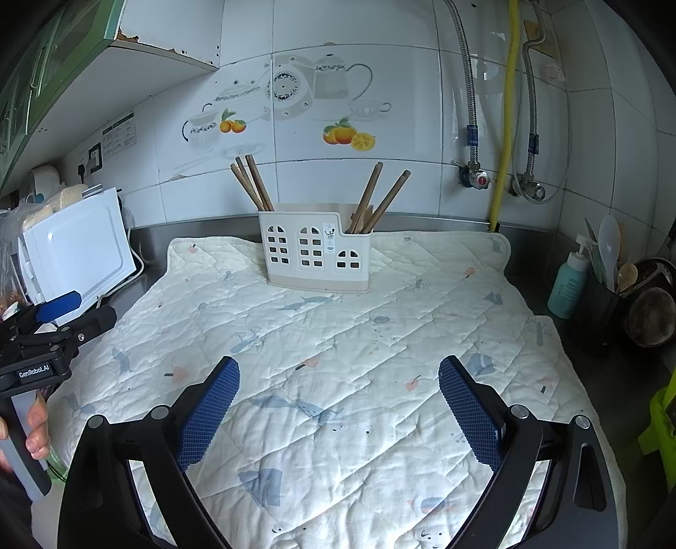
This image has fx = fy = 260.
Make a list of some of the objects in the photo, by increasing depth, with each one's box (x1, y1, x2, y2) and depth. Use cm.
1. white quilted mat: [49, 232, 626, 549]; 22.5 cm
2. brown wooden chopstick: [347, 162, 383, 234]; 34.8 cm
3. brown wooden chopstick: [230, 163, 266, 211]; 37.7 cm
4. brown wooden chopstick: [360, 170, 411, 234]; 38.4 cm
5. brown wooden chopstick: [245, 155, 274, 212]; 38.7 cm
6. white plastic utensil holder: [259, 204, 371, 293]; 42.5 cm

